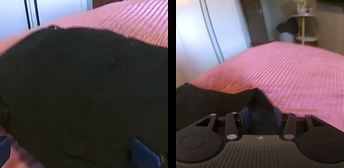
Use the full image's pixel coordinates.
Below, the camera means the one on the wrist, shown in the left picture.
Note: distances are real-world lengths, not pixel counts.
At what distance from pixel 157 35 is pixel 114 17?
12.9cm

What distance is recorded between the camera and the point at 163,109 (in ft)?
0.616

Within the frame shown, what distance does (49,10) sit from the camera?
1.337m

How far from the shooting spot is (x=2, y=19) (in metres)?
1.197

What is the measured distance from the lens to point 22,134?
17.6 cm

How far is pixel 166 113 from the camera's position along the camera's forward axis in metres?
0.184

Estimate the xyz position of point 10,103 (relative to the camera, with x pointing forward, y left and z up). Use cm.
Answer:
(19.0, 7.0, -1.8)

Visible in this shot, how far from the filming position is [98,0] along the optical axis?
2.707 m

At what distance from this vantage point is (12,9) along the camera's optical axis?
1202 millimetres

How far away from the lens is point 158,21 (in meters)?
0.461

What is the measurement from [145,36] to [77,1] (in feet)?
3.759

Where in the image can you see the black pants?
(113, 96)

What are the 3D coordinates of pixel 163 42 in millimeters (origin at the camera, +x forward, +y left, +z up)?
(375, -155, 79)

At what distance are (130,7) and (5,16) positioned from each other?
3.027 ft
